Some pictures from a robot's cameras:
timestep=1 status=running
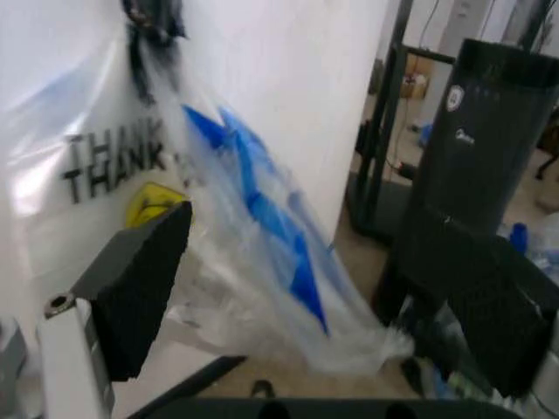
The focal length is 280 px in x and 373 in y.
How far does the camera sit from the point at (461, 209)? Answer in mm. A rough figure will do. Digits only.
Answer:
690
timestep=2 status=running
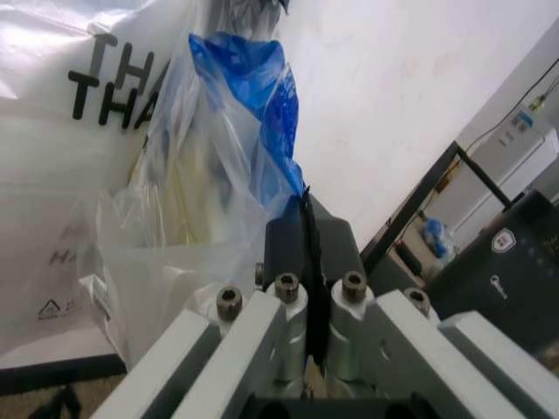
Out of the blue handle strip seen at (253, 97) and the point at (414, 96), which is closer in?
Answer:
blue handle strip seen at (253, 97)
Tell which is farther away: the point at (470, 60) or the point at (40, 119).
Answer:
point at (470, 60)
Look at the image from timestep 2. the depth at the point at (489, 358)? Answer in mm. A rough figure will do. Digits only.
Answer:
62
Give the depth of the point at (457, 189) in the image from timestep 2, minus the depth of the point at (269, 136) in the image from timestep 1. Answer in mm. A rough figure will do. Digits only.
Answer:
2102
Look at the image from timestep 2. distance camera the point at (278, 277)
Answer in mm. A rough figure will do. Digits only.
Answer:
89
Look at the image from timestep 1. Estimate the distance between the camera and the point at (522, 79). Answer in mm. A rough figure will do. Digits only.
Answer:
588
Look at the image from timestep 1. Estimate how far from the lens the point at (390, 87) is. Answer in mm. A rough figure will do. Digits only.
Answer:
1132
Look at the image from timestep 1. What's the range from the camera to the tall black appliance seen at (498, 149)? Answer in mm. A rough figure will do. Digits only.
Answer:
626
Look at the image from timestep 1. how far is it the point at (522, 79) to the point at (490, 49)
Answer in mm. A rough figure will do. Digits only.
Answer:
80
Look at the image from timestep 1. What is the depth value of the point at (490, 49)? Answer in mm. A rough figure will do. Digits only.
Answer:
614
